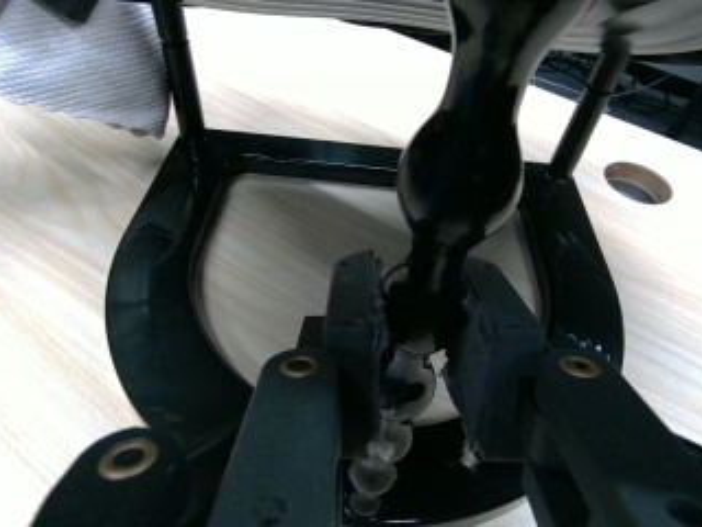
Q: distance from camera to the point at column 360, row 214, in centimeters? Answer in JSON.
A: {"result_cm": 30.0}
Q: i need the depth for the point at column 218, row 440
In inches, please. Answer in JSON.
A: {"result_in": 2.6}
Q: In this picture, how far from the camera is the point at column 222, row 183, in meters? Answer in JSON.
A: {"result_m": 0.304}
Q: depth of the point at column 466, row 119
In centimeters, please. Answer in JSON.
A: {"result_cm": 6.6}
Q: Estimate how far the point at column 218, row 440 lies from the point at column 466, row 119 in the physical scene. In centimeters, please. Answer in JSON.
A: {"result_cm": 5.6}
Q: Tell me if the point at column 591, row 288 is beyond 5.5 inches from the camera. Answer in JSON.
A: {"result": true}
